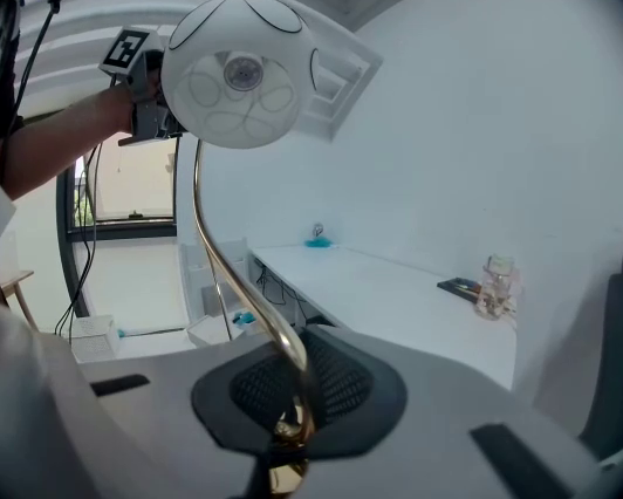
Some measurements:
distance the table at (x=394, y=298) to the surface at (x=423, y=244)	16.4 inches
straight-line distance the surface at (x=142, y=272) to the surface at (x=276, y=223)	42.3 inches
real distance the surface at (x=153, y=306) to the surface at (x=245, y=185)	45.8 inches
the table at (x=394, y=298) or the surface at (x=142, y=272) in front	the table at (x=394, y=298)
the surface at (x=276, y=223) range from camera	44.0 inches
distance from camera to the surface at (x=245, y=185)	38.0 inches
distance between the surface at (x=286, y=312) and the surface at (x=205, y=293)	21.3 inches
